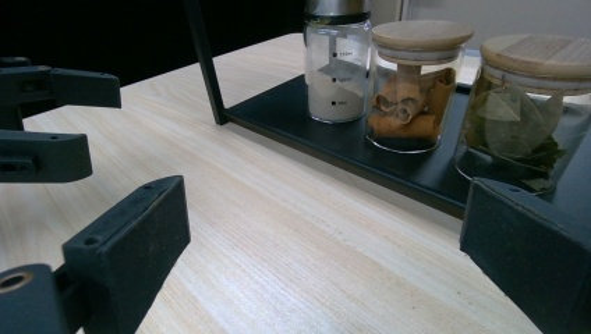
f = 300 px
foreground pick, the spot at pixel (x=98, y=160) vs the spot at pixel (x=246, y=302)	the spot at pixel (x=246, y=302)
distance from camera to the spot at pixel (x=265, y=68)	20 in
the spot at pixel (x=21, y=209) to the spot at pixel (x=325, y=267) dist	10 in
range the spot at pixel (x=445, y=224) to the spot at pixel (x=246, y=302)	6 in
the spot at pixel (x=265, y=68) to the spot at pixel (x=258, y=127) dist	9 in
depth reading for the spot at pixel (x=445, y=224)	8 in
